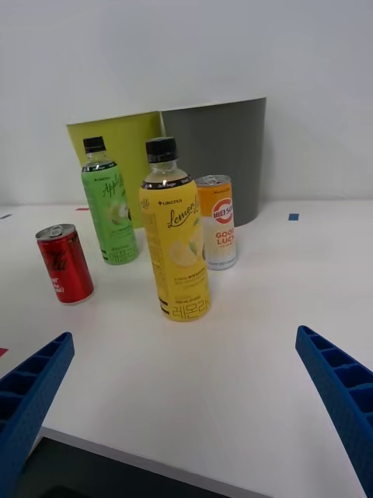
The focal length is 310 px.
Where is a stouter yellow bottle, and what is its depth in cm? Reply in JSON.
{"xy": [176, 234], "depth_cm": 31.6}
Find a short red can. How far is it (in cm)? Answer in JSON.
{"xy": [65, 262], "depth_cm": 40.4}
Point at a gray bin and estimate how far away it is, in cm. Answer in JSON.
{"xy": [221, 152], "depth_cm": 53.2}
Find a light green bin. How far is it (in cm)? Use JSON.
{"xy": [120, 149], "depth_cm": 58.2}
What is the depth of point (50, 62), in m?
0.728
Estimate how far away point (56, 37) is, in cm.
69.4
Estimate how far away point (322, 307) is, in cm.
36.0
